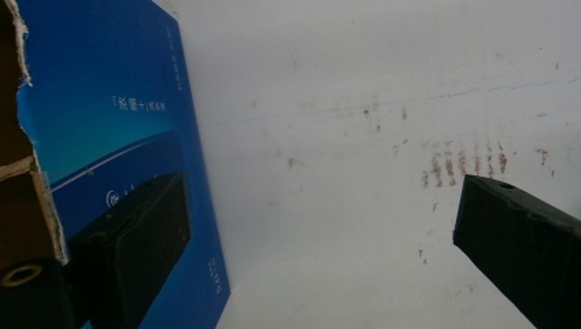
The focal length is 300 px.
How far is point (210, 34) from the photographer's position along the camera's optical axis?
0.805 feet

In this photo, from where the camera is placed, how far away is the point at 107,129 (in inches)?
5.35

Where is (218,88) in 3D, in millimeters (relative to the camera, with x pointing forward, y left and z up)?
(253, 60, 65)

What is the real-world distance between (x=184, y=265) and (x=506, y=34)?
300 mm

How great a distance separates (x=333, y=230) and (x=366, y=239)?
31 millimetres

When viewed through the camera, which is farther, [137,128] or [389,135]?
[389,135]

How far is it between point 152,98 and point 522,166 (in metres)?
0.296

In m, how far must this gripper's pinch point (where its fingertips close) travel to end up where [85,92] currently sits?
0.104

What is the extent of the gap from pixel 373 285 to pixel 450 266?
0.236 feet

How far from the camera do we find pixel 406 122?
251mm

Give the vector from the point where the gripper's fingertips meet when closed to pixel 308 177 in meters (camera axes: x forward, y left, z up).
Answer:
(0.150, -0.007, -0.005)

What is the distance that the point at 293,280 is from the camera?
28.0 centimetres

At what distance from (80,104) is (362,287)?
0.857ft

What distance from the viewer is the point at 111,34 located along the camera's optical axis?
14.8 centimetres

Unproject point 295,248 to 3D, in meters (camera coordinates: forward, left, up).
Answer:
(0.275, -0.006, -0.078)

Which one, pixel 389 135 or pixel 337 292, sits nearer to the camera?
pixel 389 135

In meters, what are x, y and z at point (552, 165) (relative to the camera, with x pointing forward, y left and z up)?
(0.251, -0.225, -0.001)

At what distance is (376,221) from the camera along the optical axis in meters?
0.267

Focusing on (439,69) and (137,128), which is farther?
(439,69)

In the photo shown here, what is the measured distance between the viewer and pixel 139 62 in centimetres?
17.2

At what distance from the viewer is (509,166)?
253mm

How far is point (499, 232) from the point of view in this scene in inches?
3.05

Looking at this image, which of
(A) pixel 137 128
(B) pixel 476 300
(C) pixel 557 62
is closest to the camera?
(A) pixel 137 128

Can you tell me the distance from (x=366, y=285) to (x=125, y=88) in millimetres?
253

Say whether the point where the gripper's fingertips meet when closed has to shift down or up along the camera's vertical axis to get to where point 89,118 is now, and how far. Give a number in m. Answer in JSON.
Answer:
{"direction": "up", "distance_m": 0.026}

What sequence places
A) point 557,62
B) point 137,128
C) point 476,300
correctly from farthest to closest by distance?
point 476,300, point 557,62, point 137,128

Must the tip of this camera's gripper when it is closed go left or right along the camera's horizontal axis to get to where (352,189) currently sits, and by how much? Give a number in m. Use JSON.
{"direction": "right", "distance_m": 0.046}
